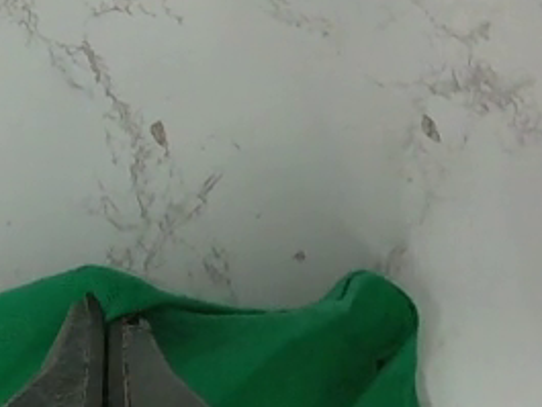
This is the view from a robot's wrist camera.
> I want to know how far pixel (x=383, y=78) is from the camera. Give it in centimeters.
Around 38.4 centimeters.
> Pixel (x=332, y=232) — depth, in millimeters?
Its depth is about 371 millimeters.
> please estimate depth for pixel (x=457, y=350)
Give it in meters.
The camera is 0.347 meters from pixel (x=457, y=350).
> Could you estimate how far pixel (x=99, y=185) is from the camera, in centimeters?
Maybe 40.2 centimeters.
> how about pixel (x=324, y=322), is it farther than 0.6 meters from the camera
Nope.
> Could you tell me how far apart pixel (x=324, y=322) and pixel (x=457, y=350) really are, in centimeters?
That's roughly 6.2 centimeters.
